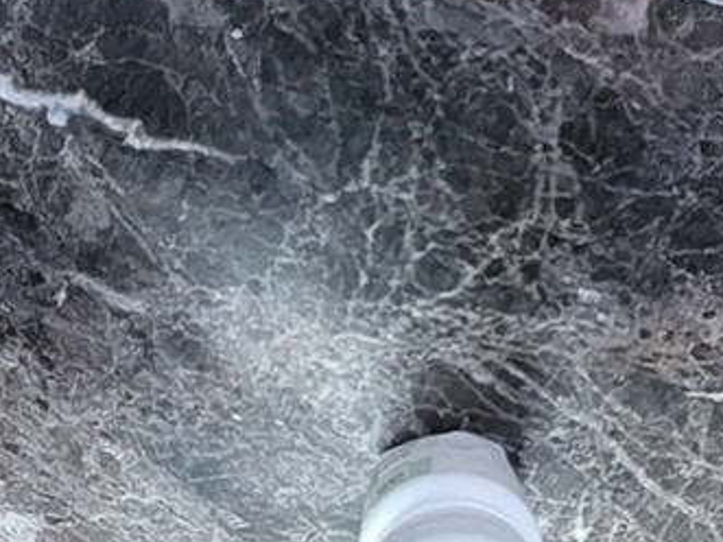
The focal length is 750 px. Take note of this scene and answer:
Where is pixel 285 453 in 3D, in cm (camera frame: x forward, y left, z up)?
(14.8, 1.6, -3.6)

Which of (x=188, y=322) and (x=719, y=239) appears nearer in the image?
(x=719, y=239)

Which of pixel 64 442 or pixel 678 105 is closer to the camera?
pixel 678 105

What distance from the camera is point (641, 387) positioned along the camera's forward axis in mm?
132

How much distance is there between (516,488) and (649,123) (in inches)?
2.53

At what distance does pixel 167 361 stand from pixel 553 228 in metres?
0.079

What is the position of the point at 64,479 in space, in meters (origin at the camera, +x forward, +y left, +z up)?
(0.159, 0.069, -0.048)

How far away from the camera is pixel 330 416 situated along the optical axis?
0.470 ft

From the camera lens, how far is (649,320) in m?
0.128

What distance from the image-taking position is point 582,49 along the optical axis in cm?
11.7

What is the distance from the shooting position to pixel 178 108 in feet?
0.427

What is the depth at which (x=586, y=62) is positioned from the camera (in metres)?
0.117

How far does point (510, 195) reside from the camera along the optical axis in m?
0.126

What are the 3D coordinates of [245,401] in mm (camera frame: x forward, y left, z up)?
(145, 23, -25)

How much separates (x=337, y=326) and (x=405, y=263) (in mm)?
18

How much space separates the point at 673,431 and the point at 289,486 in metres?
0.078

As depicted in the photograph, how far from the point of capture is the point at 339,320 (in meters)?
0.137

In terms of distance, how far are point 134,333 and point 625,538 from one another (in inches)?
4.26

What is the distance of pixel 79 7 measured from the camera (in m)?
0.127

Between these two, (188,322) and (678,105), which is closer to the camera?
(678,105)
